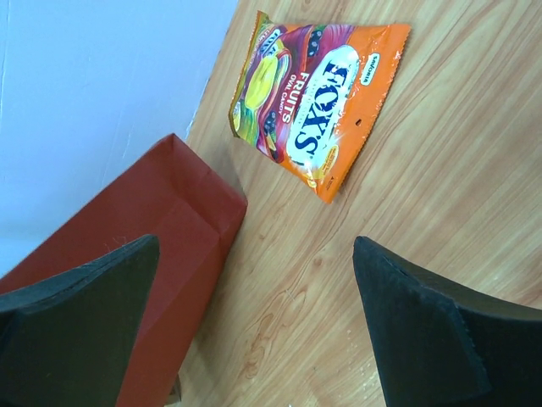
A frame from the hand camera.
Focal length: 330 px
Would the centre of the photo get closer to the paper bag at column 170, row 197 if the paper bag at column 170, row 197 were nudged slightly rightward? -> yes
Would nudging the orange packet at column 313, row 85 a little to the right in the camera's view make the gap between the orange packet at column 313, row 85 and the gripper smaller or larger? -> larger
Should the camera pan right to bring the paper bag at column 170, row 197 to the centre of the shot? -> no
